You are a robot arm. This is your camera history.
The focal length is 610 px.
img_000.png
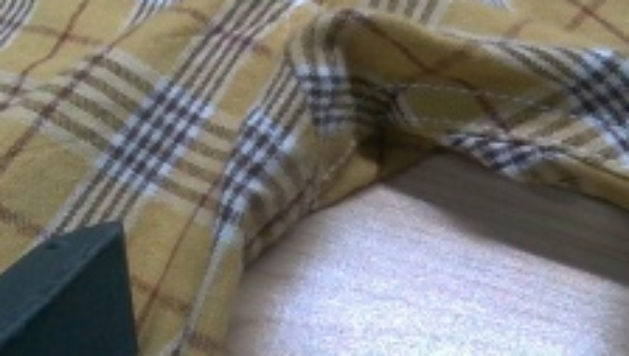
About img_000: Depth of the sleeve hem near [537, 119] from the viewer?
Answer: 103 mm or so.
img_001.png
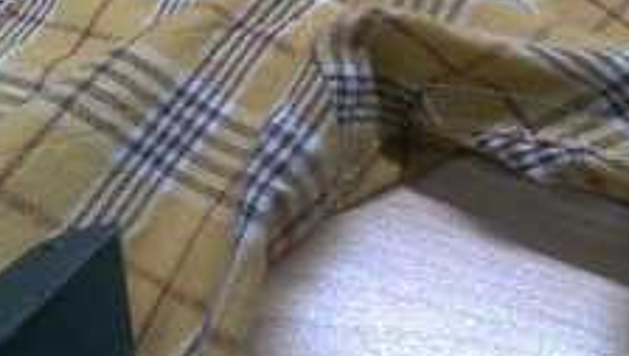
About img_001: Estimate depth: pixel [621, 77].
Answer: 96 mm, roughly.
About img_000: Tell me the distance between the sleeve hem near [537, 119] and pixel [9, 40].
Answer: Straight line: 108 mm.
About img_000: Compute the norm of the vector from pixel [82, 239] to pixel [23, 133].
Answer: That's roughly 30 mm.
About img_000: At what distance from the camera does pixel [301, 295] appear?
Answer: 102 mm or so.
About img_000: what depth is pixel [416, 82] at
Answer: It's roughly 109 mm from the lens.
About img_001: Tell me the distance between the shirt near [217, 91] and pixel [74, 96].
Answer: Estimated: 24 mm.
